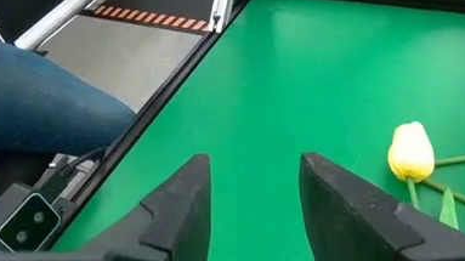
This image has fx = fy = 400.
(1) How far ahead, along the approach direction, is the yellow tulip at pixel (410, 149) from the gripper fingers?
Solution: 16.7 cm
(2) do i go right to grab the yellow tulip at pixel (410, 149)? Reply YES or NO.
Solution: YES
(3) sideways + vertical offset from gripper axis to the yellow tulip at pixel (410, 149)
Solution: right 13.4 cm / down 7.5 cm
